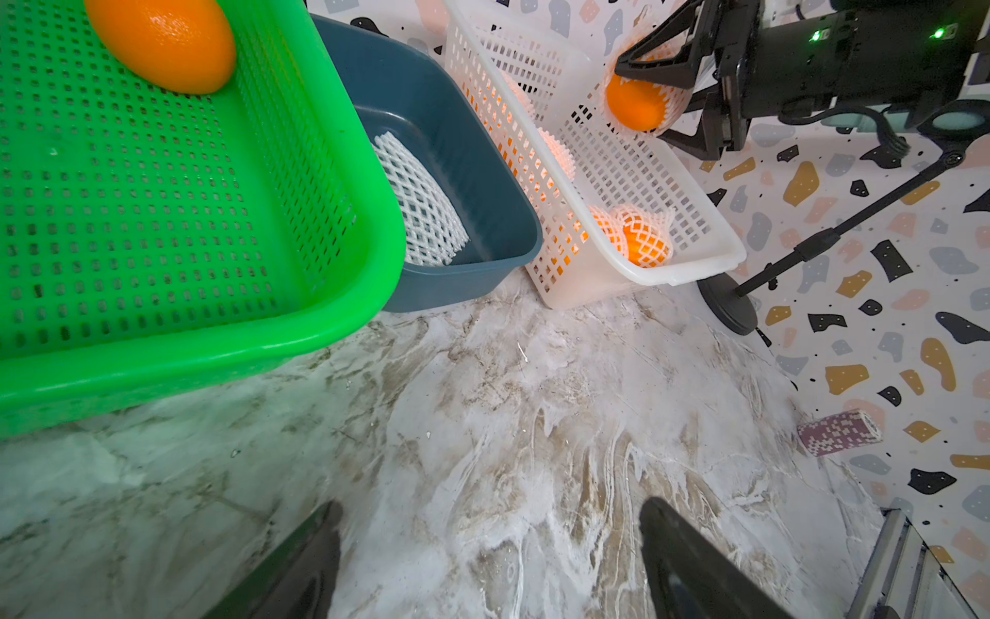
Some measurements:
Fingertips to the wrapped orange @ <638, 101>: how far?
(A) 17 cm (B) 35 cm (C) 8 cm (D) 71 cm
=> B
